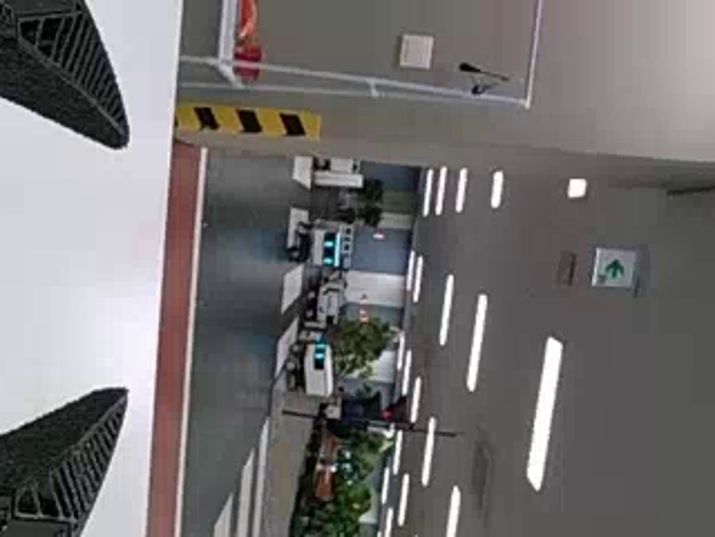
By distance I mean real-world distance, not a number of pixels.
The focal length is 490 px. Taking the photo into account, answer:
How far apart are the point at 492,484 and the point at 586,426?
2.179 metres

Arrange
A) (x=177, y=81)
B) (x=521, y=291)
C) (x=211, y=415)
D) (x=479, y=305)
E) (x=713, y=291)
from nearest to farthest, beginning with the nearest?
(x=177, y=81) < (x=713, y=291) < (x=211, y=415) < (x=521, y=291) < (x=479, y=305)

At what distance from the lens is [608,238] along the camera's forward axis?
135.21 inches

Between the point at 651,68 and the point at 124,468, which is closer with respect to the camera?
the point at 124,468

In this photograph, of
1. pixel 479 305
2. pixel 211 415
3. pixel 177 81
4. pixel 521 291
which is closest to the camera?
pixel 177 81

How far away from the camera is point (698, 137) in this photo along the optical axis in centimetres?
197.6

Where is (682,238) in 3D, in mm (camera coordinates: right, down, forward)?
(1693, -158, 2650)

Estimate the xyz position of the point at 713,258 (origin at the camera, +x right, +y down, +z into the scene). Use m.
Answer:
(1.688, -0.048, 2.420)

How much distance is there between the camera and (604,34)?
195.7cm

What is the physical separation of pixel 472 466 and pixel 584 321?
324.0cm

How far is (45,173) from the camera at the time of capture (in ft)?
1.059

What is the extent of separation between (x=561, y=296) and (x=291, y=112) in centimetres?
300.2

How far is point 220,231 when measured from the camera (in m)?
3.554

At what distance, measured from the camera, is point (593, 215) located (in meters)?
3.688

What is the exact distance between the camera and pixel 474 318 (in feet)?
22.522

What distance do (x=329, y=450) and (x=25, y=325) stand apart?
1248.3 centimetres

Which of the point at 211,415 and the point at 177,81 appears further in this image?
the point at 211,415

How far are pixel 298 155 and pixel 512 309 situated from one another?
3475mm

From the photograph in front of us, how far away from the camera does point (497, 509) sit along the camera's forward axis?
5.044 meters

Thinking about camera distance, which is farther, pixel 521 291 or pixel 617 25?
pixel 521 291

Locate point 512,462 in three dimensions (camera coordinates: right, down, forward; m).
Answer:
(1.490, 1.870, 4.793)

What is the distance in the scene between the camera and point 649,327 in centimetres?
285.8

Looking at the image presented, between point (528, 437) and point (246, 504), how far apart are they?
126.48 inches
